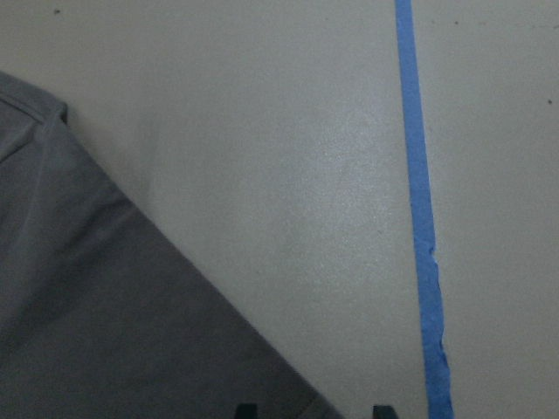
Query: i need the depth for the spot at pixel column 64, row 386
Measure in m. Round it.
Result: Depth: 0.16 m.
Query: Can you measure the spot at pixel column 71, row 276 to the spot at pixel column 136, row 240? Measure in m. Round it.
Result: ~0.03 m
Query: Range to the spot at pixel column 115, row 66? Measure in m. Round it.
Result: 0.23 m or so.
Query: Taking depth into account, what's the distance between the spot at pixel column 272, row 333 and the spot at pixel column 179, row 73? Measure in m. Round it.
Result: Approximately 0.15 m.
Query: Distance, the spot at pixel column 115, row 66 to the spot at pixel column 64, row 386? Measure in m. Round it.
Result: About 0.17 m.
